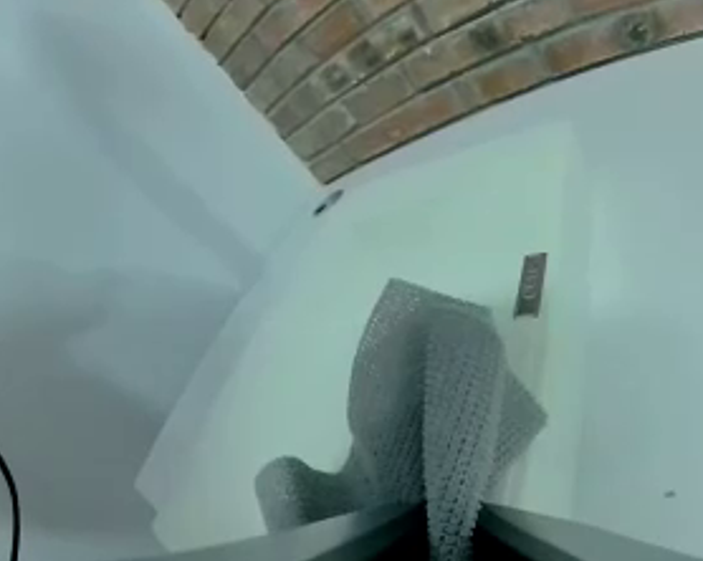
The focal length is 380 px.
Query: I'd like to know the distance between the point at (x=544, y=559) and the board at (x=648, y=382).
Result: 12.1 cm
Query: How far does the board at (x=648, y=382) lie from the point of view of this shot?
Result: 13.0 cm
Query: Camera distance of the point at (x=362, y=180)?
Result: 64.7 cm
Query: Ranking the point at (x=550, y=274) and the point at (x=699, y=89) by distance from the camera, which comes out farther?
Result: the point at (x=699, y=89)
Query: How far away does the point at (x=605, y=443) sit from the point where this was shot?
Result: 12.8 cm
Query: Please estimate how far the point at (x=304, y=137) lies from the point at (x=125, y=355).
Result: 47.7 cm
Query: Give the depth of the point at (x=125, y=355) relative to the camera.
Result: 56.1 cm
